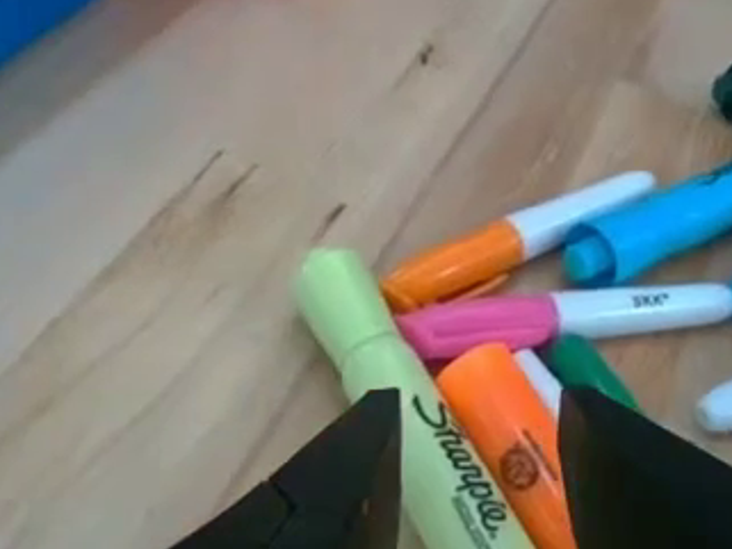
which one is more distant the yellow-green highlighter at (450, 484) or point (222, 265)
point (222, 265)
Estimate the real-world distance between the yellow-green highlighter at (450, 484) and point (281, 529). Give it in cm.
7 cm
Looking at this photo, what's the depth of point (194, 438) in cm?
15 cm
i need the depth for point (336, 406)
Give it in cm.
16 cm
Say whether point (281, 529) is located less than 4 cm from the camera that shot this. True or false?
false
